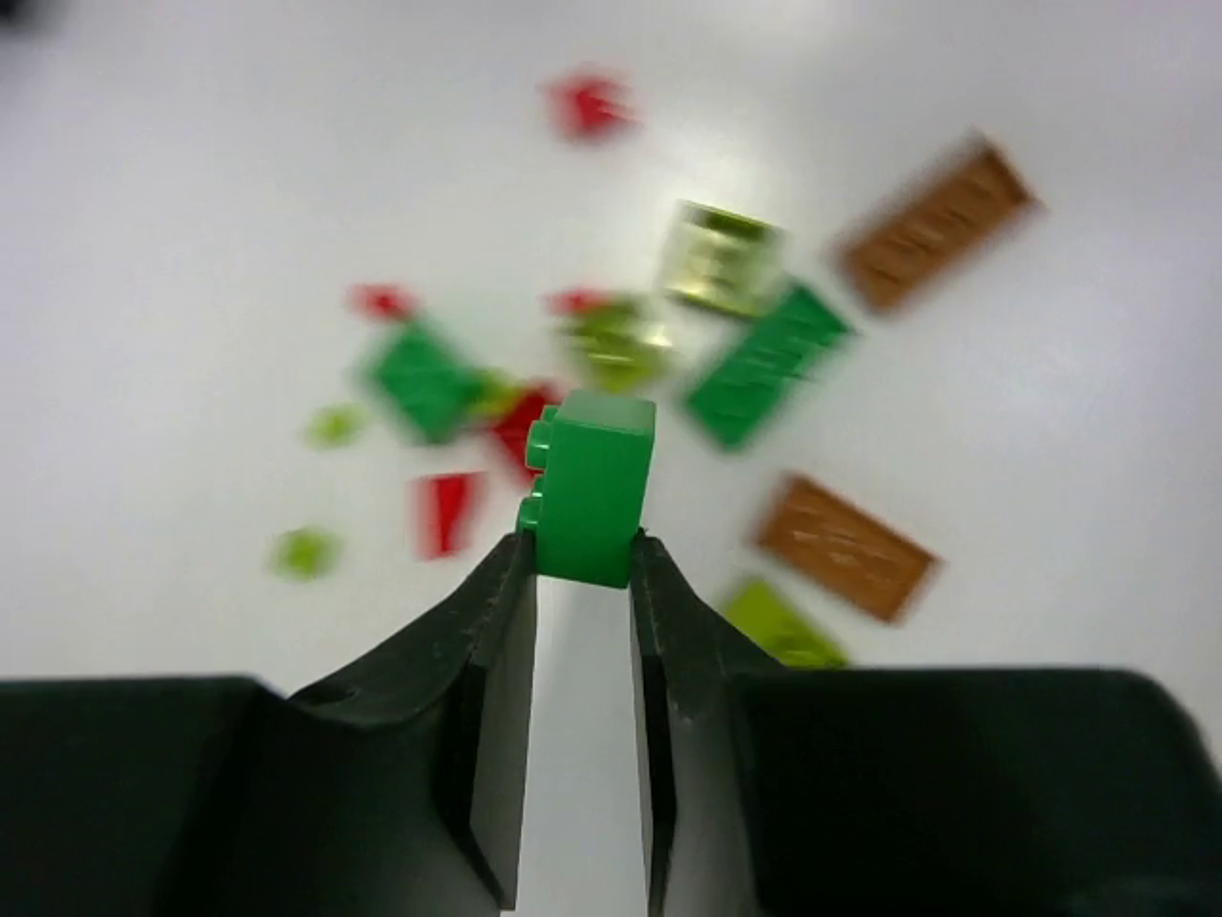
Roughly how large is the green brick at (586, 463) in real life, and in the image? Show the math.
True size: about 3.9 cm
Edges: (566, 580), (599, 394)
Size in pixels = sqrt((599 - 566)^2 + (580 - 394)^2) = 189 px
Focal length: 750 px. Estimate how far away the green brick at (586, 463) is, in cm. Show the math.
Distance = focal length * true size / size in pixels = 750 * 3.9 / 189 = 15.5 cm
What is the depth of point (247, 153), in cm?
30.6
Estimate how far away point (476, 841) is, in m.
0.089
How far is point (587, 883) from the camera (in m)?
0.323
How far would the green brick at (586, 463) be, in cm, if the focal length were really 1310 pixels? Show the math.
Distance = focal length * true size / size in pixels = 1310 * 3.9 / 189 = 27.0 cm
